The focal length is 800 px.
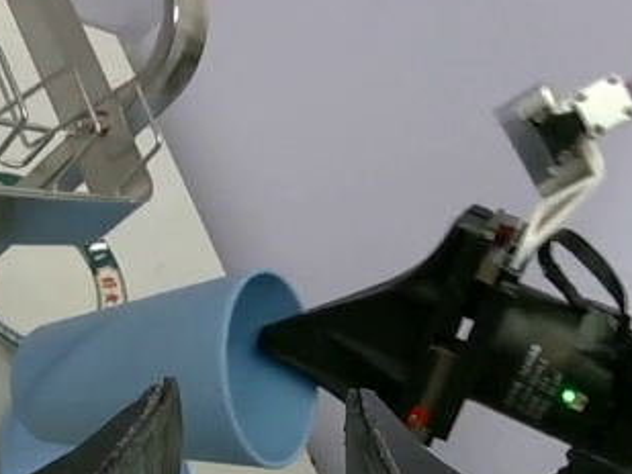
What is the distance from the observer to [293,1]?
1.04 meters

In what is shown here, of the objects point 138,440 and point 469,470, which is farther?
point 469,470

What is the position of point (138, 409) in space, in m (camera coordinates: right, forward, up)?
(-0.028, 0.123, -0.027)

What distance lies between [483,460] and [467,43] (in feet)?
1.56

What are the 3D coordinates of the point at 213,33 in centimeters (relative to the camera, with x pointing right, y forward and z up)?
(-13.7, 109.3, 27.1)

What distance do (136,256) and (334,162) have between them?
10.82 inches

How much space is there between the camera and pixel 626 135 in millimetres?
849

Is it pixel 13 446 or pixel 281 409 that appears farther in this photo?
pixel 13 446

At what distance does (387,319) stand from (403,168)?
0.62 m

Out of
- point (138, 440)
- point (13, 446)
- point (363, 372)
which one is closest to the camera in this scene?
point (138, 440)

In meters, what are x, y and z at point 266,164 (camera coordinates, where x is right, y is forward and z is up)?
(-0.064, 1.049, 0.093)

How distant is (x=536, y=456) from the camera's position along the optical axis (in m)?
0.88

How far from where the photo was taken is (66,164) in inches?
12.56

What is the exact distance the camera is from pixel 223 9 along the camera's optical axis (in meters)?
1.09

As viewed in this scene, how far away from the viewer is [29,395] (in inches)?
14.41

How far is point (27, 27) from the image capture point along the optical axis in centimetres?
33.4

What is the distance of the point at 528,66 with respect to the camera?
35.31 inches

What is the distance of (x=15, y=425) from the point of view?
24.69 inches

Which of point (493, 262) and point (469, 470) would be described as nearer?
point (493, 262)

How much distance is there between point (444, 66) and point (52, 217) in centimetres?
73.7

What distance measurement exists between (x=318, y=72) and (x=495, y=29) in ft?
0.73

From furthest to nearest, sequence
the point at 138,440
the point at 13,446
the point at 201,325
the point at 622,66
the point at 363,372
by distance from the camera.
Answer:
the point at 622,66, the point at 13,446, the point at 363,372, the point at 201,325, the point at 138,440

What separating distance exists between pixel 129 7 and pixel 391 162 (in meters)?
0.42
